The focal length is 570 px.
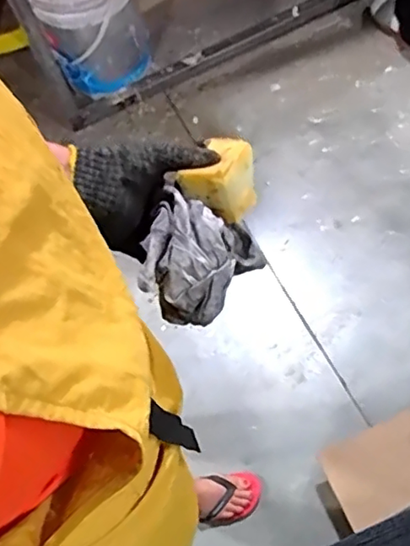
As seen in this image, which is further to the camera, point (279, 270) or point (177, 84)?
point (177, 84)

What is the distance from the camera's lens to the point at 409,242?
1505mm

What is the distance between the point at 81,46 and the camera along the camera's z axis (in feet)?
5.670

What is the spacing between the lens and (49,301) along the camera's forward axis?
294 mm

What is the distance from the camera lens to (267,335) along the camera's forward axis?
4.666 ft

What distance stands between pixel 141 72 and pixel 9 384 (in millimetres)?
1733

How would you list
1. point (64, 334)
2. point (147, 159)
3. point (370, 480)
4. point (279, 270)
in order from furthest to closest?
1. point (279, 270)
2. point (370, 480)
3. point (147, 159)
4. point (64, 334)

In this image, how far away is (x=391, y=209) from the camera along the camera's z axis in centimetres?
159.5

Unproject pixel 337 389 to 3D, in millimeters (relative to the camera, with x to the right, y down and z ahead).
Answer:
(320, 283, 1346)

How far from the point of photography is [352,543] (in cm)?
78.9

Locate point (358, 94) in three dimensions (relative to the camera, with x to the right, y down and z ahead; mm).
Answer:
(463, -525, 1790)

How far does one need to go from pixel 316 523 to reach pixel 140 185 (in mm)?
975

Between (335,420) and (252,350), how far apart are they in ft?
0.880

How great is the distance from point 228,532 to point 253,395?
330 millimetres

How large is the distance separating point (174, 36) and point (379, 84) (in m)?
0.696

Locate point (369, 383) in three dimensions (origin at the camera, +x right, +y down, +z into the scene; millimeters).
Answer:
(399, 269, 1349)

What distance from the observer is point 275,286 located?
148.9cm

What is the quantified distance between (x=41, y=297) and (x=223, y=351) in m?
1.152

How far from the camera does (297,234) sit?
1586 millimetres

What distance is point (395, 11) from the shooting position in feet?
6.136

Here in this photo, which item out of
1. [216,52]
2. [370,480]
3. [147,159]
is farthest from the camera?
[216,52]

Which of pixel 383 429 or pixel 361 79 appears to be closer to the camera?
pixel 383 429

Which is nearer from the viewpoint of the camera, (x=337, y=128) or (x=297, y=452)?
(x=297, y=452)
